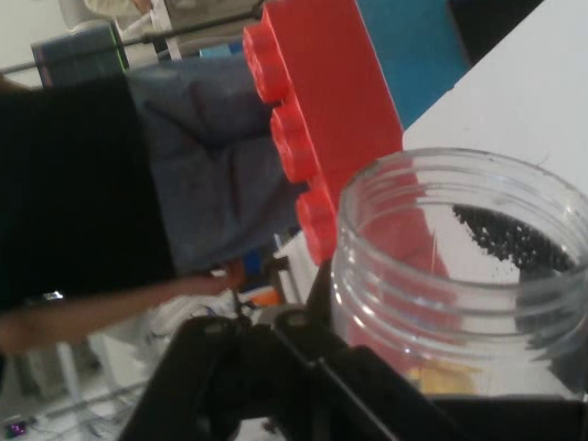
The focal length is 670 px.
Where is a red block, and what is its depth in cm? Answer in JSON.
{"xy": [310, 55], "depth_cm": 104.2}
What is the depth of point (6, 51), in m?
2.910
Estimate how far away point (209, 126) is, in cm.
117.4
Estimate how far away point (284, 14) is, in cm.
104.8
